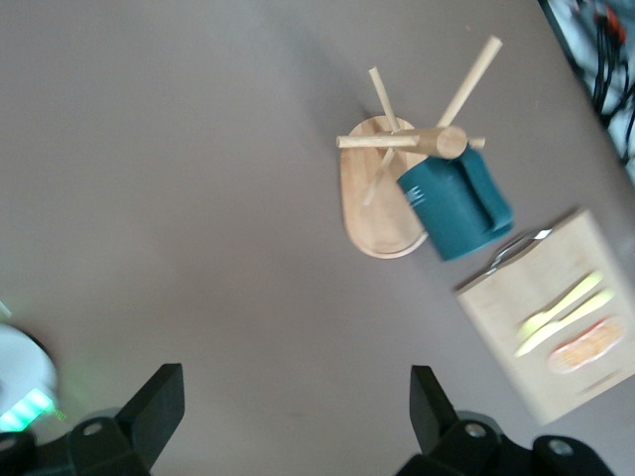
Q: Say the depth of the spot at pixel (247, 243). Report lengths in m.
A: 0.610
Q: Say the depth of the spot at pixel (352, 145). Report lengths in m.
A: 0.323
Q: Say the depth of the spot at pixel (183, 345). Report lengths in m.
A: 0.651
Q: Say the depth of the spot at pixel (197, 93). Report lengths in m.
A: 0.548
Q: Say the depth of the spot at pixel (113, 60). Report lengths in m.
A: 0.531
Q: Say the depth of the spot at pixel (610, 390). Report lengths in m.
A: 0.717
